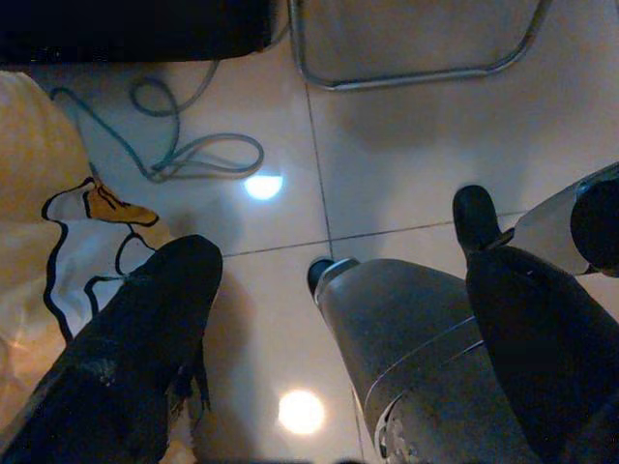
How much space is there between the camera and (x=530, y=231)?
1.416ft

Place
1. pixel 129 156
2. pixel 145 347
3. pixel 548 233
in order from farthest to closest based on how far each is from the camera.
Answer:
pixel 129 156 > pixel 548 233 > pixel 145 347

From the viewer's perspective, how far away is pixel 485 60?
2.116 feet

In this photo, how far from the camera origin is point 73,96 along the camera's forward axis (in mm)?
638

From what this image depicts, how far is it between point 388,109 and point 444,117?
0.310ft

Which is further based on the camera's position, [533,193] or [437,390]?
[533,193]

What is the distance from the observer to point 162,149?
64.3 centimetres

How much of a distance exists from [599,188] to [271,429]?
57.5 centimetres

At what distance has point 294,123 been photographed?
2.122 feet

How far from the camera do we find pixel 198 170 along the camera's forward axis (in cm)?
64.6

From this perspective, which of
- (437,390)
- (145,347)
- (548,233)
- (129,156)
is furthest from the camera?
(129,156)

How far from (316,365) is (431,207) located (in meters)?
0.33

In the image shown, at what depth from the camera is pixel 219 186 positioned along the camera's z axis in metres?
0.65

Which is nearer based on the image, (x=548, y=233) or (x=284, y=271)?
(x=548, y=233)

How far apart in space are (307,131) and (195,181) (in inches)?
7.85

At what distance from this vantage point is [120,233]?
0.36m

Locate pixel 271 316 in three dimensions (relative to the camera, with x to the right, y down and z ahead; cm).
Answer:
(-6.8, 14.1, 65.1)

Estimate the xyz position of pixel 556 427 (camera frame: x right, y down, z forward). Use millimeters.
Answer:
(42, 34, 67)

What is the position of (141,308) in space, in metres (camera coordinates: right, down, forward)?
(-0.030, 0.014, 0.068)

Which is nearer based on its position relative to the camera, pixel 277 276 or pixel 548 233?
pixel 548 233

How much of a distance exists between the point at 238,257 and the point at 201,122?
22.9 centimetres

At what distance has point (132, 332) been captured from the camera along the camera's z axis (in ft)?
0.21

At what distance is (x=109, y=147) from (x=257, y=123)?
0.24 metres
